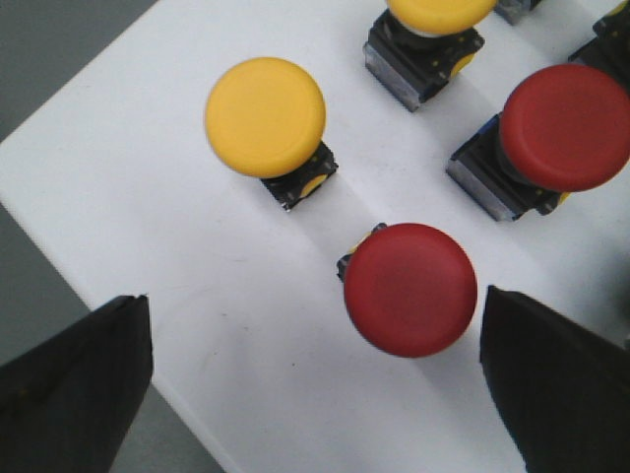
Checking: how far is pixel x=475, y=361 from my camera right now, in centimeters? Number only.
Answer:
20.4
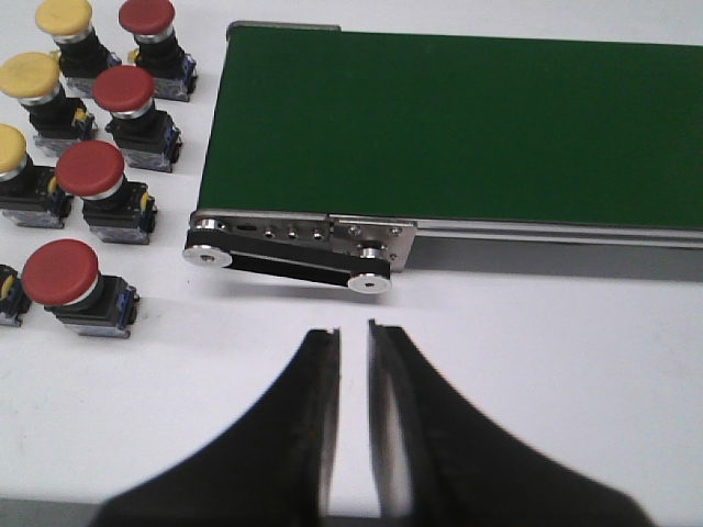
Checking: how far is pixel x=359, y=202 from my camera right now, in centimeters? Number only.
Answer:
31.6
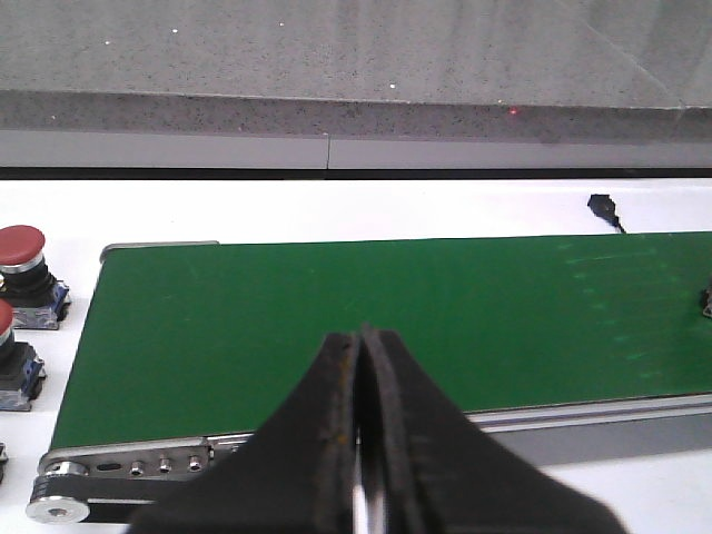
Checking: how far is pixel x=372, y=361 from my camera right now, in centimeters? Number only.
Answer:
9.9
